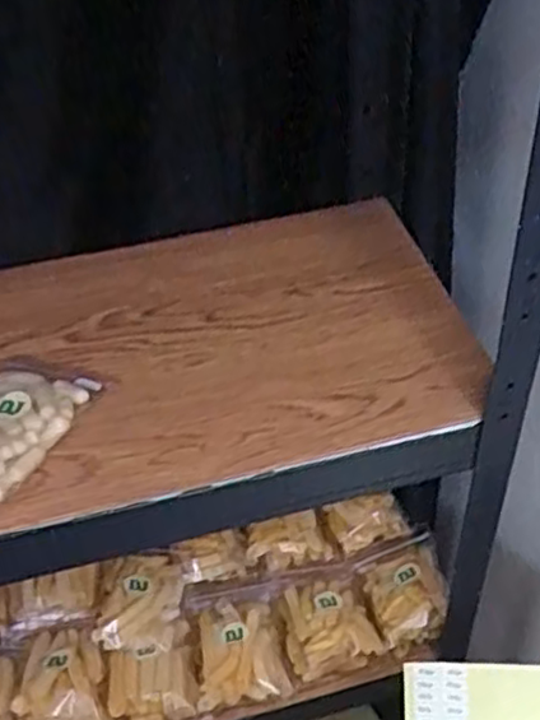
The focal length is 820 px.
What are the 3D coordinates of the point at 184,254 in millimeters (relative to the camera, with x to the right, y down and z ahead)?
(-78, -95, 779)

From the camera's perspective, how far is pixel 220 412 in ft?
2.006

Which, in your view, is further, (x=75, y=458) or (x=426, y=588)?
(x=426, y=588)

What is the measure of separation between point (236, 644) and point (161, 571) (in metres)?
0.122

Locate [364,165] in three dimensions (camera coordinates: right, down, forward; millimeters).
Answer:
(91, -182, 801)

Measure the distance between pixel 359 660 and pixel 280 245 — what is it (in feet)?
1.385

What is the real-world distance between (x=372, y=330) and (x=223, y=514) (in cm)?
19.9

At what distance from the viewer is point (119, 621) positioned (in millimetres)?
788

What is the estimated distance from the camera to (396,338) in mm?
660

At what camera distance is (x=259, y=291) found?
0.721 meters

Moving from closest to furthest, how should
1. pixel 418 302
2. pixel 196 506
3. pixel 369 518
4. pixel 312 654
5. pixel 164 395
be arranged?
pixel 196 506 < pixel 164 395 < pixel 418 302 < pixel 312 654 < pixel 369 518

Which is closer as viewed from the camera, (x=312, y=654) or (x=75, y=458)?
(x=75, y=458)

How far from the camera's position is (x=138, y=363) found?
0.664 metres

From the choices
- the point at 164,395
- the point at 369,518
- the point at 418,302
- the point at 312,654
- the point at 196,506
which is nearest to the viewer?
the point at 196,506

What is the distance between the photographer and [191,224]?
31.84 inches

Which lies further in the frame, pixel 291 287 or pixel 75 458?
pixel 291 287

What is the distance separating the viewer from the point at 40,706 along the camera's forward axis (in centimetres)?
73.7

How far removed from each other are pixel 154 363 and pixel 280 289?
0.435 ft

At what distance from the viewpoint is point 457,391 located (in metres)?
0.608

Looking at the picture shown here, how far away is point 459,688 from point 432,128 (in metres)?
0.491

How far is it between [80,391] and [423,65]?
393 millimetres

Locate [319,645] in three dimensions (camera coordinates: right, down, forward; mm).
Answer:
(49, 286, 791)

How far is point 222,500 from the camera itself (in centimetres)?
57.1
